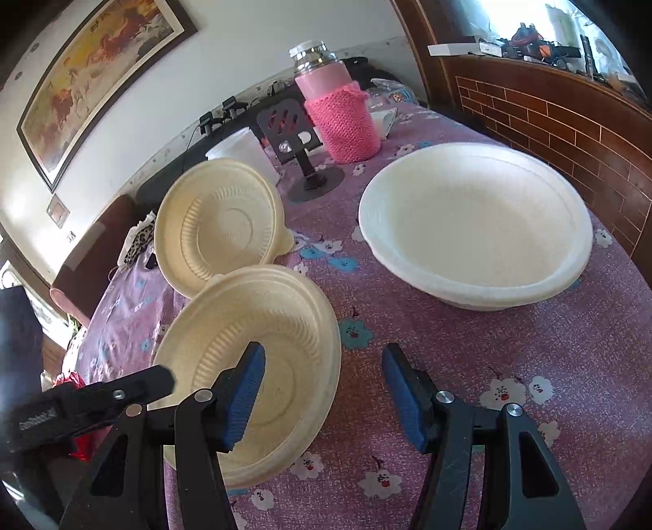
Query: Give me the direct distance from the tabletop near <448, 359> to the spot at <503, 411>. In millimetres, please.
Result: around 64 mm
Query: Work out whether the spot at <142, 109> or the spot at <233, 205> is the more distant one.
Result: the spot at <142, 109>
